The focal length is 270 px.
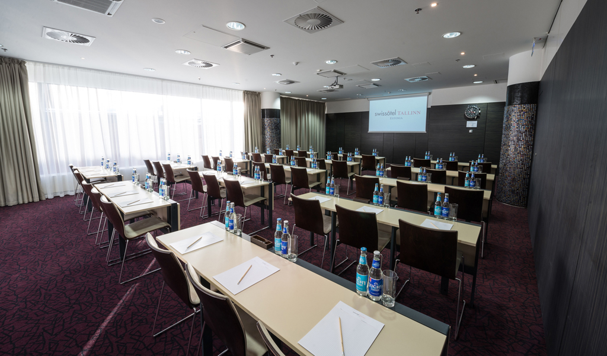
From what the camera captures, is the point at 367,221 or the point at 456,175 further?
the point at 456,175

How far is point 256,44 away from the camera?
187 inches

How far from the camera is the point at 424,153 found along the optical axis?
11.0m

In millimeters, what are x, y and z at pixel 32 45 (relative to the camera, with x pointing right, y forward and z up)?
(-4856, 4816, 2367)

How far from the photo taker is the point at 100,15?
3516mm

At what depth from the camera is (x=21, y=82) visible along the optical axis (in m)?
5.71

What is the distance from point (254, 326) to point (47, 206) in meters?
6.58

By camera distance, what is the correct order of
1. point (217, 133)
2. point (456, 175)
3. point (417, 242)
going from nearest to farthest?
point (417, 242) < point (456, 175) < point (217, 133)

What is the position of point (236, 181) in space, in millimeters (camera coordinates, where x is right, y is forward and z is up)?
(-982, 3916, -56)

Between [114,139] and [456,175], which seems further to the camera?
[114,139]

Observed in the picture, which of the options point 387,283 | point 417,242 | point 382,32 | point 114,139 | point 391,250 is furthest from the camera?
point 114,139

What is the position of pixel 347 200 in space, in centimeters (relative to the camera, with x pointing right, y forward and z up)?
(54, 331, -27)

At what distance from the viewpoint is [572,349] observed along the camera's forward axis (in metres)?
1.44

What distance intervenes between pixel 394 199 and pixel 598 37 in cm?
317

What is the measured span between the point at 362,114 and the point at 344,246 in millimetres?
10374

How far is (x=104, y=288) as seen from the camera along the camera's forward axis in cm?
278

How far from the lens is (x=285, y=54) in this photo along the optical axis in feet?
17.7

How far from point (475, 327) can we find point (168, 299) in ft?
9.06

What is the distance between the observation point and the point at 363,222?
2480 mm

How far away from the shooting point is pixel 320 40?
4539 millimetres

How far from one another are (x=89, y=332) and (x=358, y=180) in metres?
3.59

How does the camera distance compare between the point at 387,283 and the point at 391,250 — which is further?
the point at 391,250

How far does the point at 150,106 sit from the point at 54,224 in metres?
4.56
